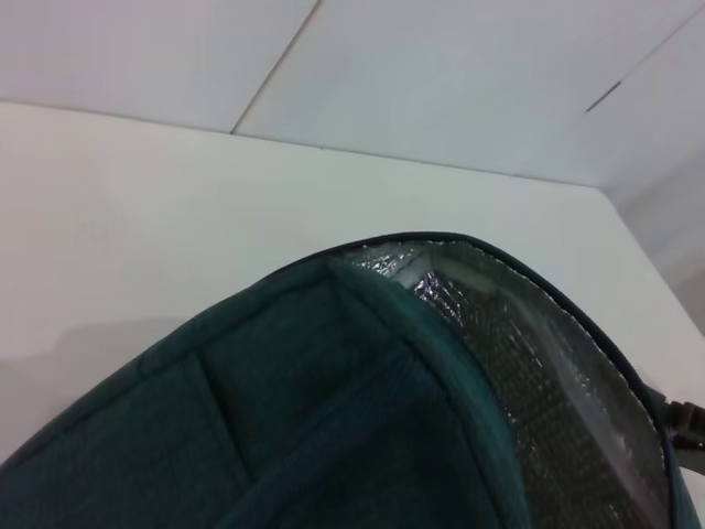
Is the spot at pixel (111, 220) set back farther from the camera than the spot at pixel (682, 219)? Reply YES or NO. NO
Quick one: depth of the spot at pixel (615, 324)? Reply in plain English. About 72.9 cm.
From where this photo was taken, how far away is the spot at pixel (567, 212)? Reply in plain English. It's 82.6 cm away.
Where along the depth axis is the spot at pixel (263, 49), counting from the camera? Reply in plain English. 45.6 cm or so.
How far into the scene is the spot at pixel (650, 257), counting from the camera? Reply in plain English. Maybe 137.1 cm.
